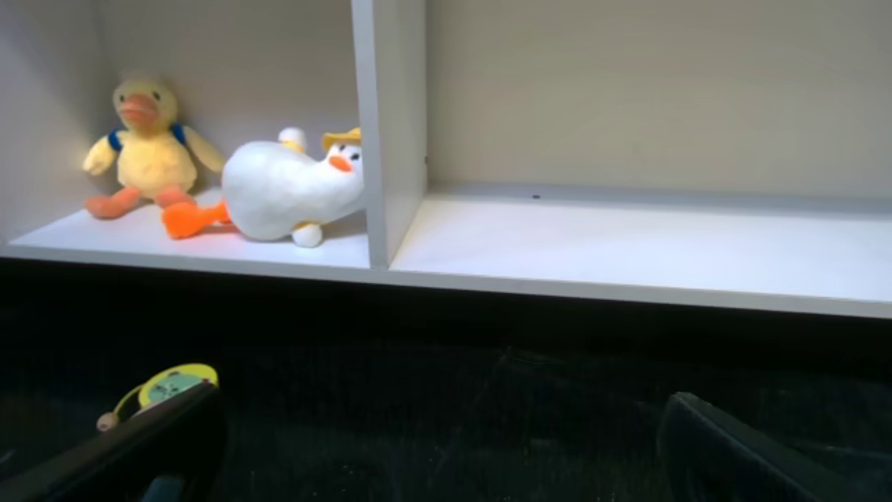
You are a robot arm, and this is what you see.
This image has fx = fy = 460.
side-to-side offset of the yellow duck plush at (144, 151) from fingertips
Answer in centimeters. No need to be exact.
left: 28

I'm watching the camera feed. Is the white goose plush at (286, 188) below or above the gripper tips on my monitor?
Above

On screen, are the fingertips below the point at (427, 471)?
No

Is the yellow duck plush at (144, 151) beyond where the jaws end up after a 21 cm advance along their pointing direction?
Yes

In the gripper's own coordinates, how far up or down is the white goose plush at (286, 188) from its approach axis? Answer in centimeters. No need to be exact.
down: 4

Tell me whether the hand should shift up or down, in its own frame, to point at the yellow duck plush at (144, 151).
down

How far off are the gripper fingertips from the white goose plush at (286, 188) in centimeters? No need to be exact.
27

